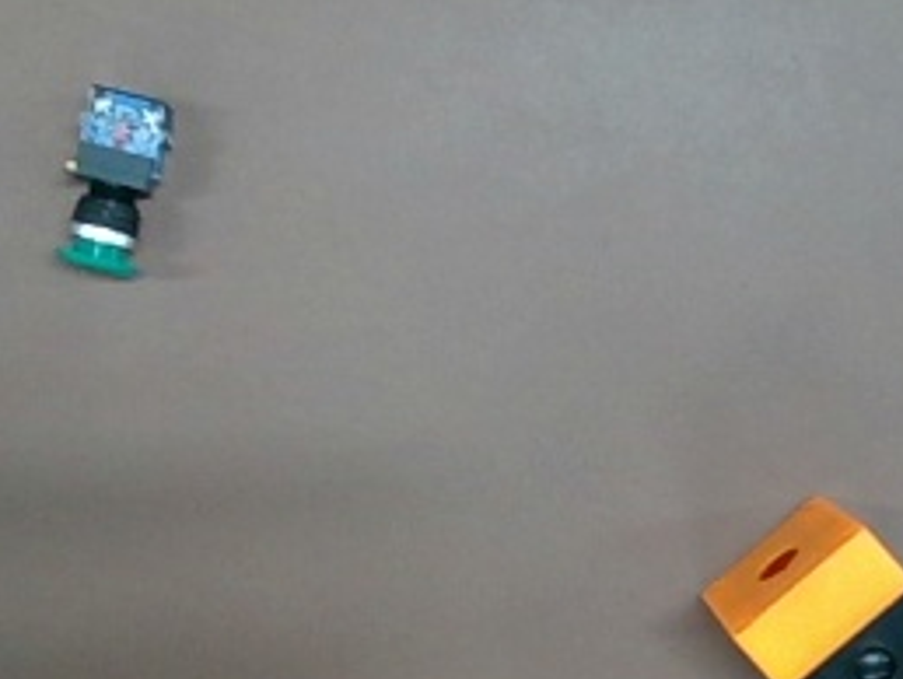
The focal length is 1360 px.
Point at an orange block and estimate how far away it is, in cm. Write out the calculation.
Position in the image: (820, 579)
Edge pixels: (743, 645), (873, 533)
Size in the image = √((873 - 743)² + (645 - 533)²) = 172 px
Physical size ≈ 7.1 cm
Depth = focal length × physical size / size in the image = 1360 × 7.1 / 172 = 56.1 cm
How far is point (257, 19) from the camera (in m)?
0.602
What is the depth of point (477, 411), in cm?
62.9
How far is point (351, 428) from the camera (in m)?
0.632
